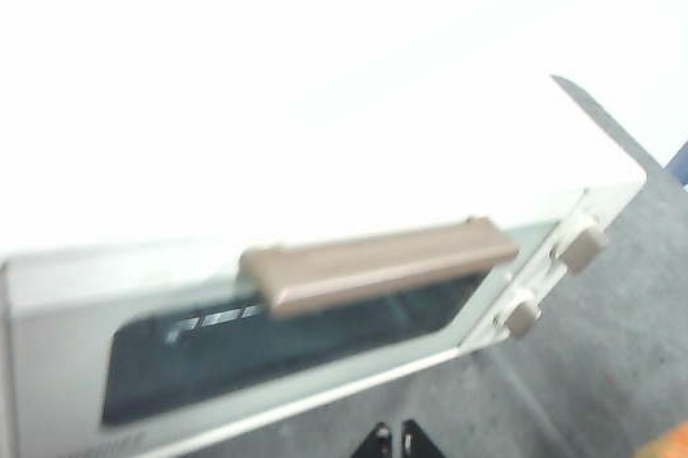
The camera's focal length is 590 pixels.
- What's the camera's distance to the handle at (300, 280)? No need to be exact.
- 0.22 meters.
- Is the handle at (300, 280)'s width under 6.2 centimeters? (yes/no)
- Yes.
